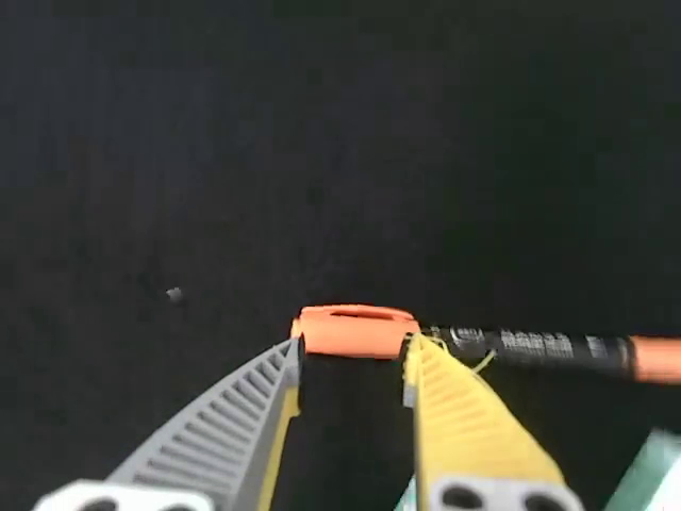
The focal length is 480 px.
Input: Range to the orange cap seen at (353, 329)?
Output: About 16cm from the camera.
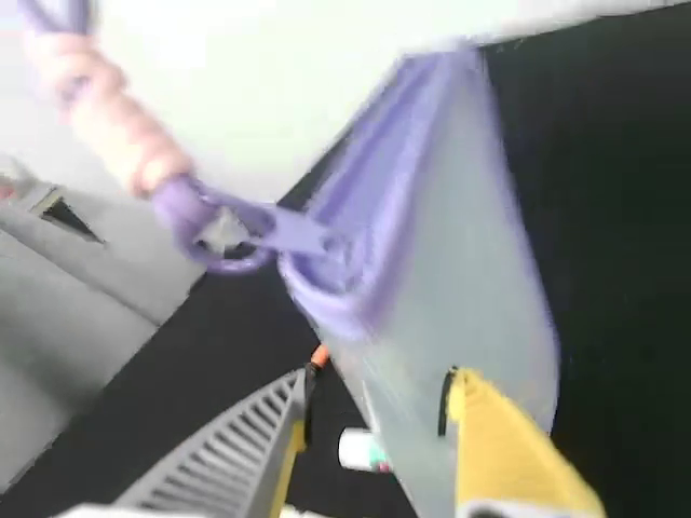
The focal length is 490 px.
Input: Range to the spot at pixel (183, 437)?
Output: About 42cm from the camera.
